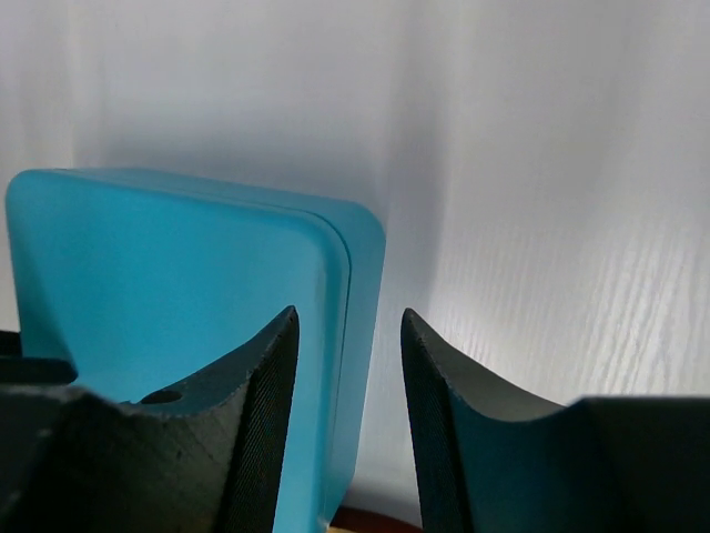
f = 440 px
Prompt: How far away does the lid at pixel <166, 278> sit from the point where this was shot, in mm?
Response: Close to 189 mm.

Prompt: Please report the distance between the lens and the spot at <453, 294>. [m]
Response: The depth is 0.216 m.

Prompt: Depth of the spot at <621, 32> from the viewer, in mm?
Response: About 171 mm from the camera.

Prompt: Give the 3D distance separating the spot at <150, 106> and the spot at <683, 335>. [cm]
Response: It's about 29.6 cm.

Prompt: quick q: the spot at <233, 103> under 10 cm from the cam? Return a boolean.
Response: False

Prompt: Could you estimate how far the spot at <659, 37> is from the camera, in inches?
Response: Its depth is about 6.6 in.

